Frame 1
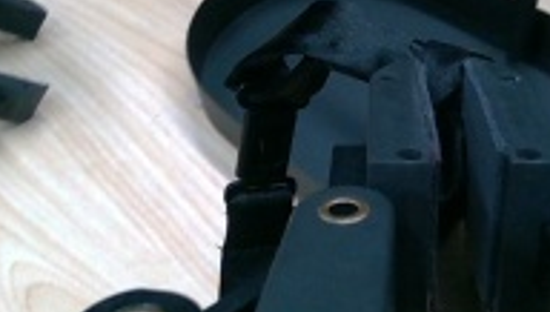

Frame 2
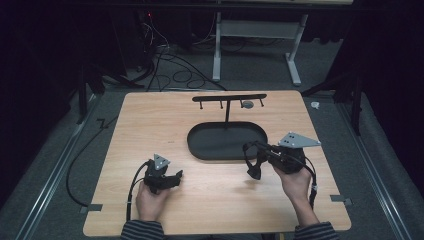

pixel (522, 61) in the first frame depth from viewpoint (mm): 318
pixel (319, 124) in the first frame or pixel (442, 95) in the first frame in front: pixel (442, 95) in the first frame
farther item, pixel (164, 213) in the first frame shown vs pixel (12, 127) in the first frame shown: pixel (12, 127) in the first frame shown
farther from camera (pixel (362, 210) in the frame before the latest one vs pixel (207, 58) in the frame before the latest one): pixel (207, 58) in the frame before the latest one
